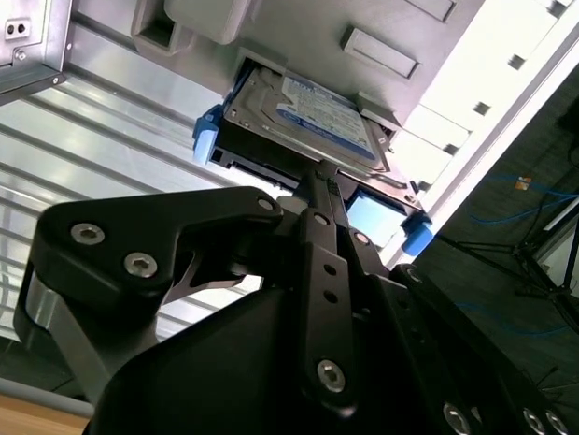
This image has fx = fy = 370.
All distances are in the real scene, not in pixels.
The estimated distance from the spot at x=545, y=125 to the spot at x=337, y=227 is 1.25 m.
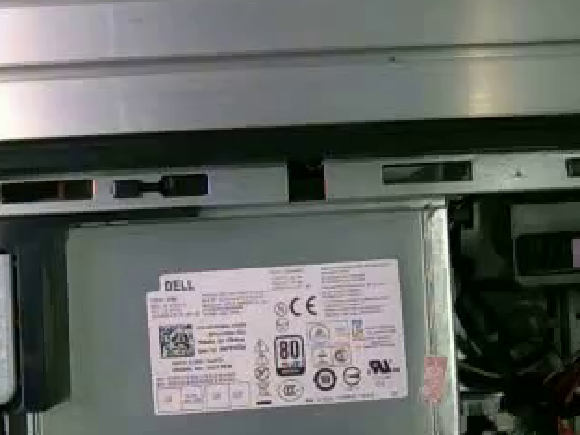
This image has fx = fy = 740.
The estimated distance from the spot at x=19, y=21 to the spot at x=13, y=37 is 0.01 m.
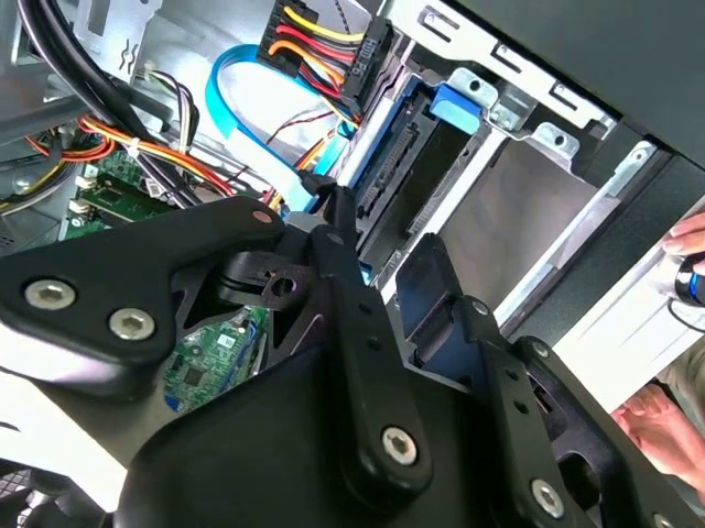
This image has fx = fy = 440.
The estimated distance from the spot at x=153, y=117 to the spot at x=144, y=328 is 0.27 m.
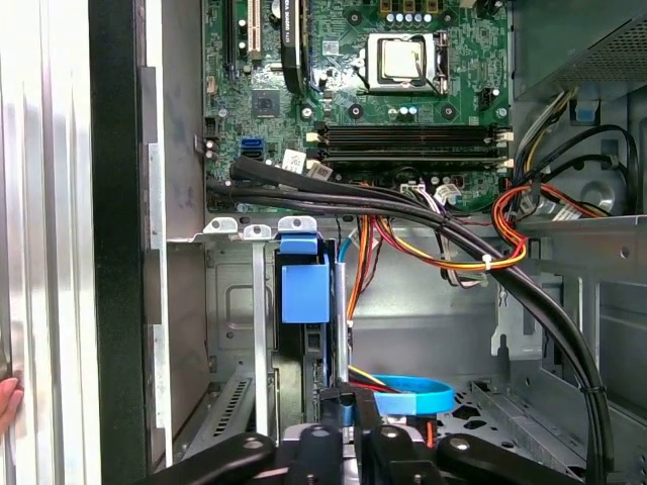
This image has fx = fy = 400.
The estimated distance from the spot at x=288, y=414 to the spot at x=135, y=381 is 0.07 m.
